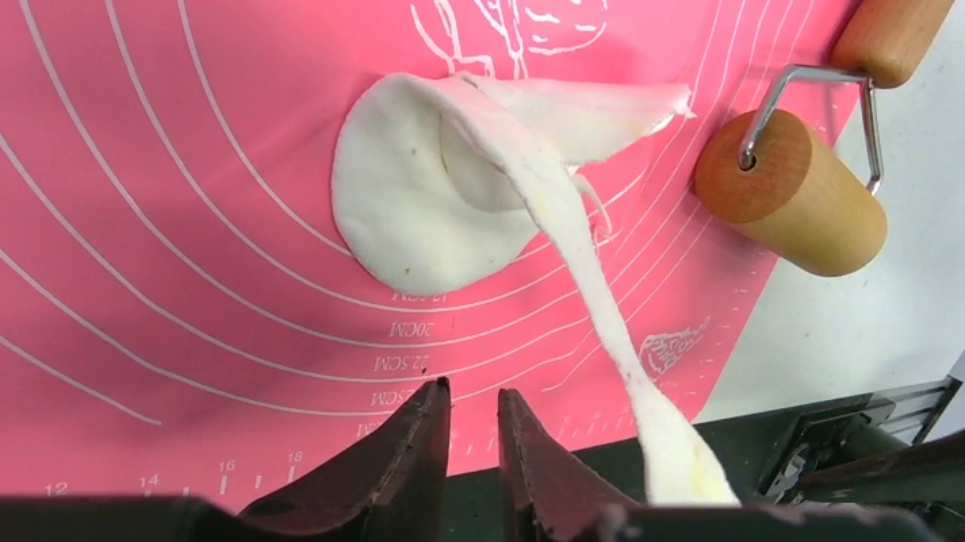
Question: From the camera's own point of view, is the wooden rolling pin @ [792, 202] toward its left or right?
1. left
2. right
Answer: 2

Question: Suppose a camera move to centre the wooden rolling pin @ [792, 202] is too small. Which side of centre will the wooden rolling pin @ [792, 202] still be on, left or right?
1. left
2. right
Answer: 2

